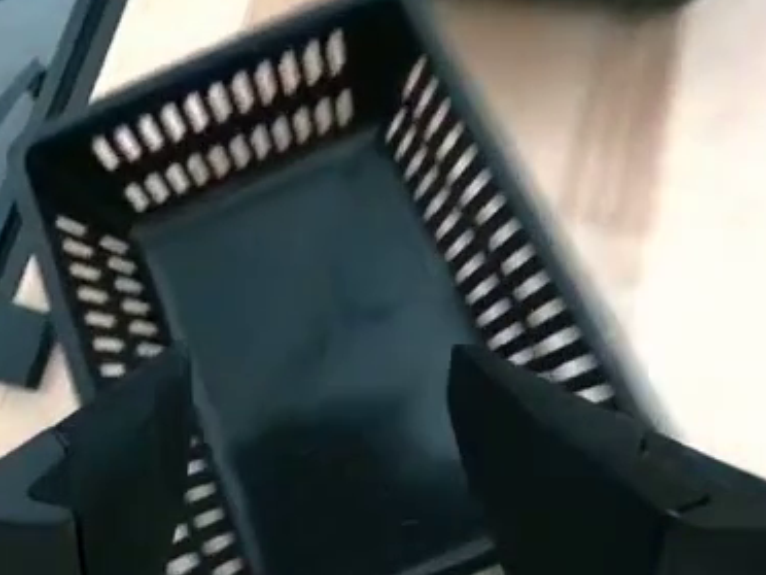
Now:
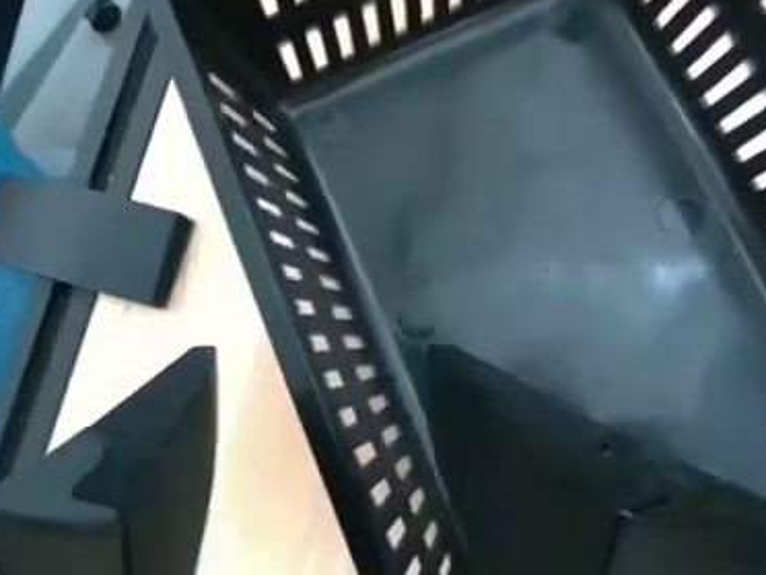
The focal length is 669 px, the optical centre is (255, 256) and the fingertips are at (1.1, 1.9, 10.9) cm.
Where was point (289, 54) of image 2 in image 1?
[133, 193]
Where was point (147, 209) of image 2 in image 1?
[24, 311]
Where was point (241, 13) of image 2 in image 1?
[88, 169]
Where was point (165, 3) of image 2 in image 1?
[22, 168]
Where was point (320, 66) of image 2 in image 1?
[160, 201]
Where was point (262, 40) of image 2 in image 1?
[110, 184]
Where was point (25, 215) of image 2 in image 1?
out of view
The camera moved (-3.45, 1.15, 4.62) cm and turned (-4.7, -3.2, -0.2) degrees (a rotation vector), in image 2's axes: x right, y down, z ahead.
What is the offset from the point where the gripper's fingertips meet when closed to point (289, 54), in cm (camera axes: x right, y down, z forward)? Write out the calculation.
In image 1: (133, 193)
Lens distortion: small
Without the rotation = (133, 193) rotated by (4.7, 3.2, 0.2) degrees = (170, 137)
Parallax in x = 170 − 289 = -119 px
Pixels from centre = 170 − 255 = -85 px
Depth = (focal length × move right − pixels from centre × move ahead) ÷ parallax = (669 × (-3.45) − (-85) × 4.62) ÷ (-119) = (-2308.05 − (-392.7)) ÷ (-119) = -1915.35 ÷ (-119) = 16.1 cm
Right of the camera = (x − centre x) × depth ÷ focal length = (289 − 255) × 16.1 ÷ 669 = 0.8 cm
Down from the camera = (y − centre y) × depth ÷ focal length = (54 − 256) × 16.1 ÷ 669 = -4.9 cm
From the fingertips = (right, down, depth) − fingertips = (0.8, -4.9, 16.1) − (1.1, 1.9, 10.9) = (-0.3, -6.8, 5.2) cm
Between the fingers? no
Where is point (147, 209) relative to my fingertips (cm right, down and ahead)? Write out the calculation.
In image 1: (24, 311)
Lens distortion: small
Without the rotation = (24, 311) rotated by (4.7, 3.2, 0.2) degrees = (66, 255)
Parallax in x = 66 − 147 = -81 px
Pixels from centre = 66 − 255 = -189 px
Depth = (focal length × move right − pixels from centre × move ahead) ÷ parallax = (669 × (-3.45) − (-189) × 4.62) ÷ (-81) = (-2308.05 − (-873.18)) ÷ (-81) = -1434.87 ÷ (-81) = 17.7 cm
Right of the camera = (x − centre x) × depth ÷ focal length = (147 − 255) × 17.7 ÷ 669 = -2.9 cm
Down from the camera = (y − centre y) × depth ÷ focal length = (209 − 256) × 17.7 ÷ 669 = -1.2 cm
From the fingertips = (right, down, depth) − fingertips = (-2.9, -1.2, 17.7) − (1.1, 1.9, 10.9) = (-4.0, -3.1, 6.8) cm
Between the fingers? no
